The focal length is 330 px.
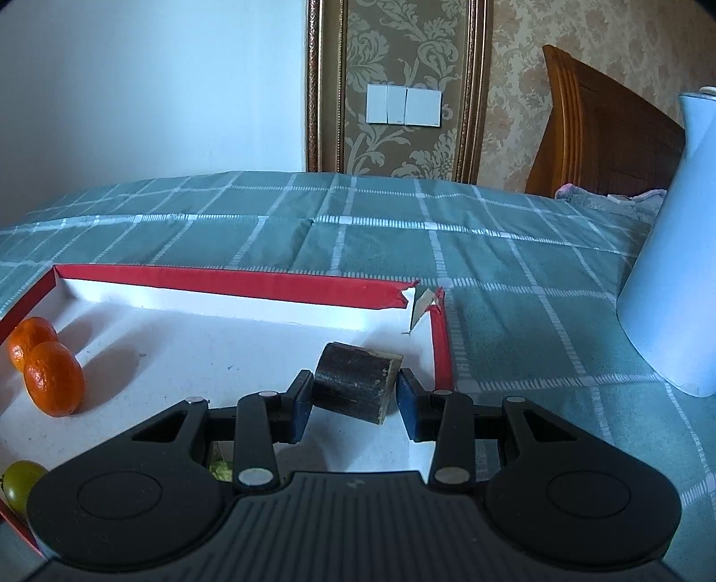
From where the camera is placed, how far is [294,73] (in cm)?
62.2

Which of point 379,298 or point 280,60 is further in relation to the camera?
point 280,60

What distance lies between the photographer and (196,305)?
0.689 feet

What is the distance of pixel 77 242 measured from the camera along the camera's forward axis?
316 millimetres

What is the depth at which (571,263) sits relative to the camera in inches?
11.91

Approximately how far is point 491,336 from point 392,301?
2.98 inches

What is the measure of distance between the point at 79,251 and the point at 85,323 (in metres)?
0.17

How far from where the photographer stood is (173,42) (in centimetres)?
50.8

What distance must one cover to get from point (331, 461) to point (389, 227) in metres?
0.25

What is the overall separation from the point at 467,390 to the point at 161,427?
0.514ft

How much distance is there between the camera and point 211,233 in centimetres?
32.1

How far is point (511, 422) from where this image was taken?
0.07m

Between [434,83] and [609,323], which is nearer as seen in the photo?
[609,323]

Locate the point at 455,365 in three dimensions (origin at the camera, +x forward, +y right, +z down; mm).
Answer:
(193, 61, 40)

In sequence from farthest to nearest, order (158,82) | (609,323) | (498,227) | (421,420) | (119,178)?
(119,178) → (158,82) → (498,227) → (609,323) → (421,420)

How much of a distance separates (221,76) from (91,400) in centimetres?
73.0

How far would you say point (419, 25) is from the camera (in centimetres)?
53.1

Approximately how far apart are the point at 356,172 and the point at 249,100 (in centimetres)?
30.7

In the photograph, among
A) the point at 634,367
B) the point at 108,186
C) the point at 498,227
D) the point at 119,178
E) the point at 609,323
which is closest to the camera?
the point at 634,367

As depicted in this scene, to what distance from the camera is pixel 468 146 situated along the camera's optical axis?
2.394 ft

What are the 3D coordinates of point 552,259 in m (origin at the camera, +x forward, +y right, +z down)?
(0.306, 0.207, -0.041)

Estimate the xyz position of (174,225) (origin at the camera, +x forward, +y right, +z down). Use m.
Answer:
(0.339, -0.208, -0.083)

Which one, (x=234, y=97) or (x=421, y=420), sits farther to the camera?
(x=234, y=97)
